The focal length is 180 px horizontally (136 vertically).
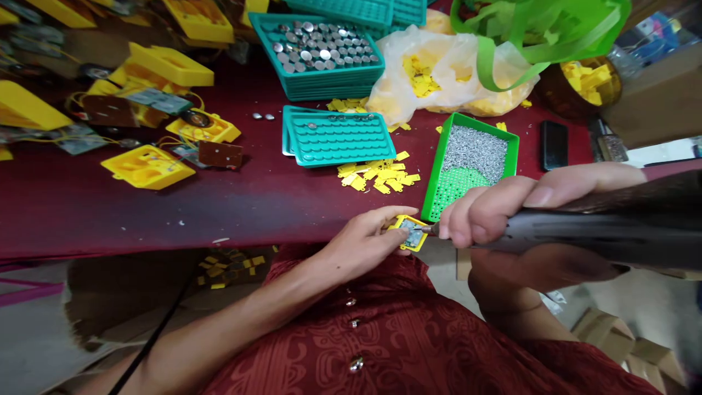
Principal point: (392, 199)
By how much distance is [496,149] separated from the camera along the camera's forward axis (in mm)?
331

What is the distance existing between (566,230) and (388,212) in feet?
0.47

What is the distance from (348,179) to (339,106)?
15.1cm

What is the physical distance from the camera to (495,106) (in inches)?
13.01

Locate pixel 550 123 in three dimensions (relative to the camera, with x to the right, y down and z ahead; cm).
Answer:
(35.2, -22.4, 39.3)

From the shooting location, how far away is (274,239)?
8.81 inches

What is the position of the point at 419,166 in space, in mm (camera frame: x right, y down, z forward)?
(47, -73, 296)

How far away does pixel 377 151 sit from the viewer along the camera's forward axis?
0.838 ft

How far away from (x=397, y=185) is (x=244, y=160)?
0.20 metres

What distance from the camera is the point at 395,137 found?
0.957 feet

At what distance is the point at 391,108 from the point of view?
26.6 cm

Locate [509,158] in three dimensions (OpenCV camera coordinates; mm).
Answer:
(221, -100, 331)

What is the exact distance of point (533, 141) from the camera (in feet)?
1.31

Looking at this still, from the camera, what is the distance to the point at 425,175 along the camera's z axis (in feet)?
0.97

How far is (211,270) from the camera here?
76.3 cm
